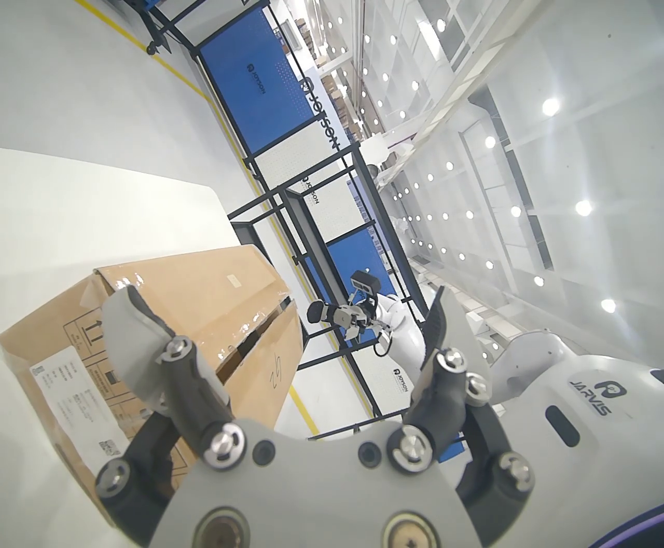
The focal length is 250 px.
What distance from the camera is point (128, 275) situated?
0.637 ft

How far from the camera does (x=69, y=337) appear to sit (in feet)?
0.61

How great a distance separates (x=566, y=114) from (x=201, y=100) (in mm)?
5245

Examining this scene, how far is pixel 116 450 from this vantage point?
20.6 centimetres

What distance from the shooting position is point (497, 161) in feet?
16.02

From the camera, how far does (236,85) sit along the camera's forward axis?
2.82 m

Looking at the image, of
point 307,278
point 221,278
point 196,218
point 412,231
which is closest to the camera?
point 221,278

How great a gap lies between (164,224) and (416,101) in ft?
21.91

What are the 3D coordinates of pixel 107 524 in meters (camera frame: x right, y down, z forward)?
(-0.221, 0.259, 0.227)

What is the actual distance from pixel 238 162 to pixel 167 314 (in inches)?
120.35

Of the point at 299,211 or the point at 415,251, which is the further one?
the point at 415,251

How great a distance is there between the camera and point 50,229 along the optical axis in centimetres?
29.6

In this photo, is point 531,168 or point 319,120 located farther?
point 531,168

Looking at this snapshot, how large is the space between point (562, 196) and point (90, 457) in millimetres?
6172

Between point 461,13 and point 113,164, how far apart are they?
5.78 m

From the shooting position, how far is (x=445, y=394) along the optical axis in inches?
2.69

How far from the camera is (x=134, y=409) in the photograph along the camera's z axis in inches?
7.59

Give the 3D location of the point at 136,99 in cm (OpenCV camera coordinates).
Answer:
(-119.4, -117.7, 153.9)

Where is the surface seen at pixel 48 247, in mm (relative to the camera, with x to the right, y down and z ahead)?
(-336, -39, 287)

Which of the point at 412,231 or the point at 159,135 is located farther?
the point at 412,231

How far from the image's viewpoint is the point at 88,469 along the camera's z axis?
21.7 cm

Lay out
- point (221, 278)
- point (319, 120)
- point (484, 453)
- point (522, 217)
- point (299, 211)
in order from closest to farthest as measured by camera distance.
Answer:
point (484, 453) → point (221, 278) → point (299, 211) → point (319, 120) → point (522, 217)

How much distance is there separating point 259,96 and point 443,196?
4.95 meters
